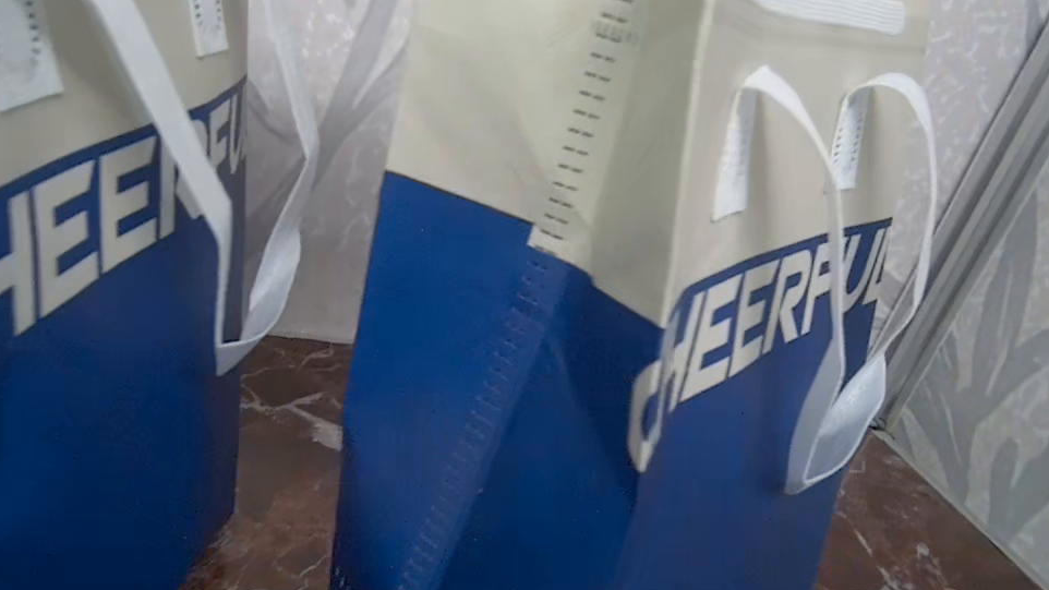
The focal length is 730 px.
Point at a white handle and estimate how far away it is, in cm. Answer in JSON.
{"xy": [836, 412], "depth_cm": 20.9}
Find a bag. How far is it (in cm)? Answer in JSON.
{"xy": [618, 381], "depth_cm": 15.8}
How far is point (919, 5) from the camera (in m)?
0.19
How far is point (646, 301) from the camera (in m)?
0.15
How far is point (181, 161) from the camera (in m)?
0.20
